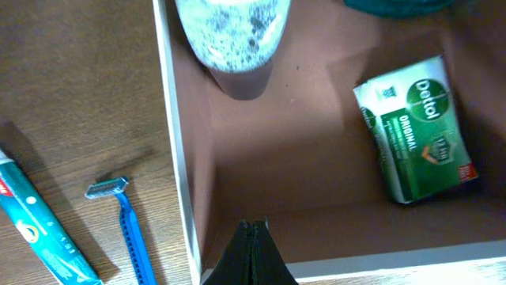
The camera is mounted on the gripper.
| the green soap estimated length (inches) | 3.5 |
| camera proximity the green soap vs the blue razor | green soap |
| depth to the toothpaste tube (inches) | 7.6 |
